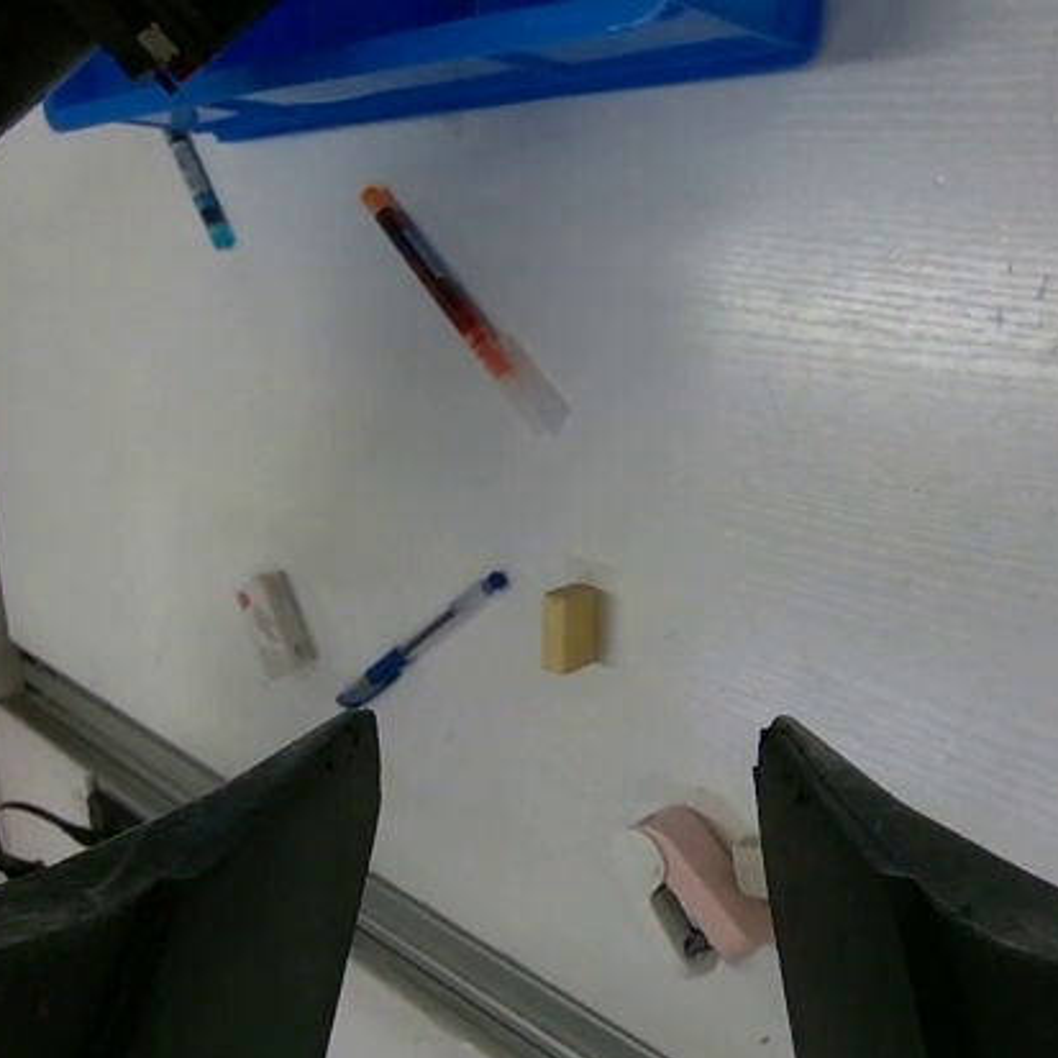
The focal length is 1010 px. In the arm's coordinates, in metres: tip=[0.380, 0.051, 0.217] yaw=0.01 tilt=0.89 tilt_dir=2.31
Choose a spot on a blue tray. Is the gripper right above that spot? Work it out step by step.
Blue tray: pixel (321, 62)
Spot straight below the gripper: (1016, 543)
Offset right in the image ≈ -0.202 m
Offset up in the image ≈ 0.145 m
Image right, in the arm's axes = (cos(yaw), sin(yaw)) = (cos(0.01), sin(0.01)) = (1.000, 0.010)
Image up, in the arm's axes = (-sin(yaw), cos(yaw)) = (-0.010, 1.000)
Move = offset right × image right + offset up × image up = -0.202 × (1.000, 0.010) + 0.145 × (-0.010, 1.000) = (-0.203, 0.143) m
New position = tip + move = (0.380, 0.051) + (-0.203, 0.143) = (0.177, 0.194) m
Length of the move = √((-0.203)² + 0.143²) = 0.248 m
Lined up (within 0.02 m)? 0.248 ≥ 0.02, so no
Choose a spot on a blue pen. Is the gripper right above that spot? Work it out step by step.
Blue pen: pixel (385, 672)
Spot straight below the gripper: (1016, 543)
Offset right in the image ≈ -0.300 m
Offset up in the image ≈ -0.103 m
Image right, in the arm's axes = (cos(yaw), sin(yaw)) = (cos(0.01), sin(0.01)) = (1.000, 0.010)
Image up, in the arm's axes = (-sin(yaw), cos(yaw)) = (-0.010, 1.000)
Move = offset right × image right + offset up × image up = -0.300 × (1.000, 0.010) + (-0.103) × (-0.010, 1.000) = (-0.299, -0.106) m
New position = tip + move = (0.380, 0.051) + (-0.299, -0.106) = (0.081, -0.055) m
Length of the move = √((-0.299)² + (-0.106)²) = 0.317 m
Lined up (within 0.02 m)? 0.317 ≥ 0.02, so no
